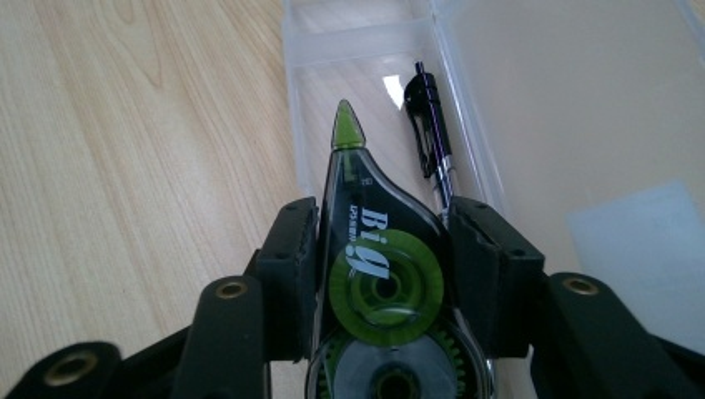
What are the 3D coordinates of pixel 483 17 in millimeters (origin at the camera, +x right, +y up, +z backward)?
(70, 97, -191)

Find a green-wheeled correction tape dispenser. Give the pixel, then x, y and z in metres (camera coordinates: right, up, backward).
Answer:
(374, 250), at (0.006, -0.013, -0.089)

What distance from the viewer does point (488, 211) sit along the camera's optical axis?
8.9cm

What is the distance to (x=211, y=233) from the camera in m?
0.159

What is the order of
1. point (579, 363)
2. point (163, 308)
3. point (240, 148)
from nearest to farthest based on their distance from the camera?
1. point (579, 363)
2. point (163, 308)
3. point (240, 148)

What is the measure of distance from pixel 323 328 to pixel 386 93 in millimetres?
125

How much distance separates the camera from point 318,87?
18.1cm

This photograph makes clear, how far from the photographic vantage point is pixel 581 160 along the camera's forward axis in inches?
6.45

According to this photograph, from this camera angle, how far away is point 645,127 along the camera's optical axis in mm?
168

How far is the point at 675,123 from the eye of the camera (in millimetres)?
168

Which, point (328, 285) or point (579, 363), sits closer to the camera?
point (579, 363)

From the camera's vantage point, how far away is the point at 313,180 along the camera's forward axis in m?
0.165

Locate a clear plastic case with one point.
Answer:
(366, 67)

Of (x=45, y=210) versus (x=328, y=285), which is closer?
(x=328, y=285)

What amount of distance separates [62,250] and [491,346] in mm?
178

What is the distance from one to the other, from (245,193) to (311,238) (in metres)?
0.086

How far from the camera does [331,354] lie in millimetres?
85

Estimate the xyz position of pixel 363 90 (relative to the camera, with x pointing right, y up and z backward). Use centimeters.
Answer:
(0.6, 5.4, -17.9)

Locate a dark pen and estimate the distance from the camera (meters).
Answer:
[433, 132], 0.165 meters

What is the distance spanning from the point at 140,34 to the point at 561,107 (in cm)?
22.2
